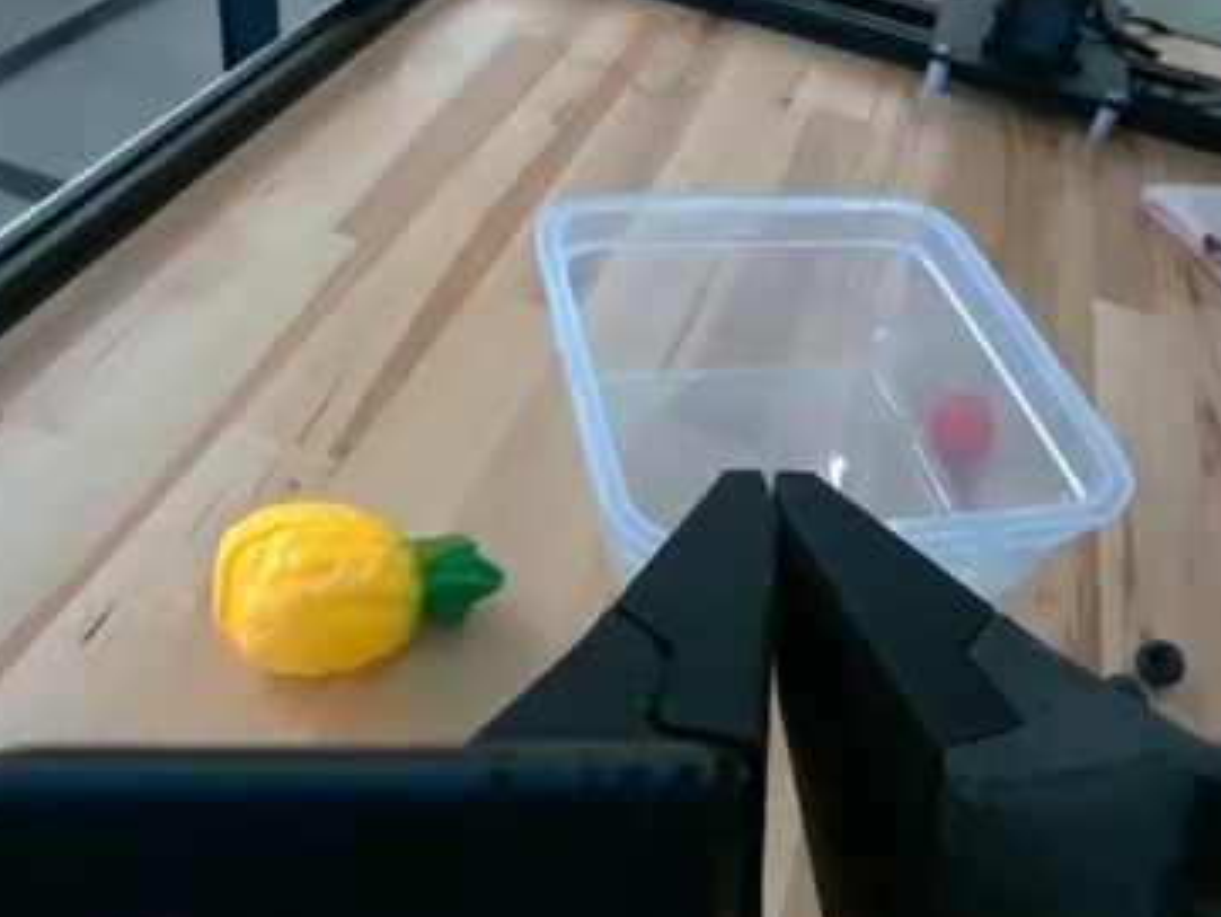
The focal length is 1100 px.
Is a gripper opening of 2 cm wide enough to fit around the yellow fruit at (x=329, y=583)? (yes/no)
no

Would moving the yellow fruit at (x=329, y=583) left or right bring it to the horizontal centre of the image?
right

